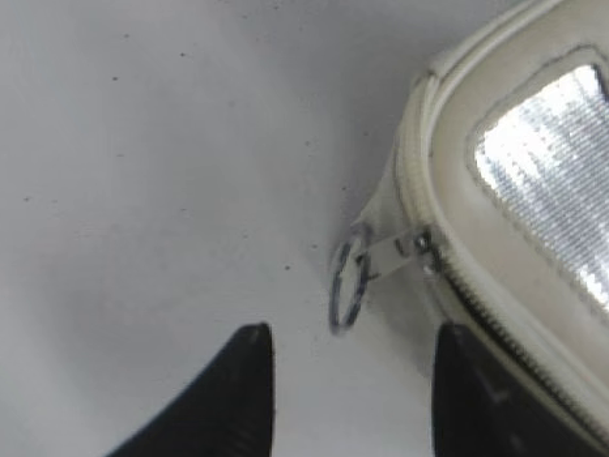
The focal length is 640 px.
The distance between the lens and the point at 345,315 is 26.5 cm.
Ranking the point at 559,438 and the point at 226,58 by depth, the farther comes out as the point at 226,58.
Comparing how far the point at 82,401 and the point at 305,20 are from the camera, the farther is the point at 305,20.
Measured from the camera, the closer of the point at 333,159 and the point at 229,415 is the point at 229,415.
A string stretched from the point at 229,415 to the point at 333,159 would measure 20.1 cm.
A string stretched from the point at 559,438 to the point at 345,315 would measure 18.5 cm.
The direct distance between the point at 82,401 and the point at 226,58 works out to 15.1 cm.
